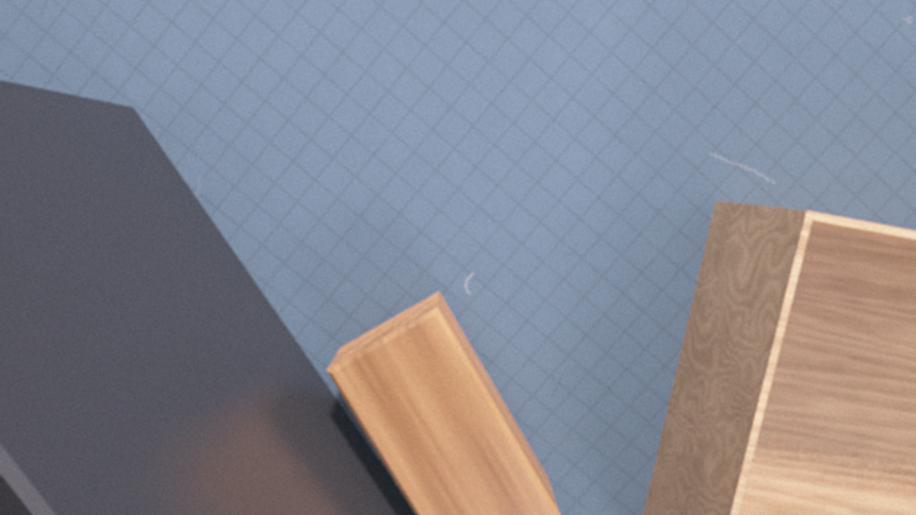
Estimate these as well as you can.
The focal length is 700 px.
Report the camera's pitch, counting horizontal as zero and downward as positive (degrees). Roughly 83°.
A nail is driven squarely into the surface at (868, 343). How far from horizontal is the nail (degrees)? Roughly 90°.
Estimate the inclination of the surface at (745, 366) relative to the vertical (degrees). Roughly 0°.
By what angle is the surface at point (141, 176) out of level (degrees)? Roughly 90°.
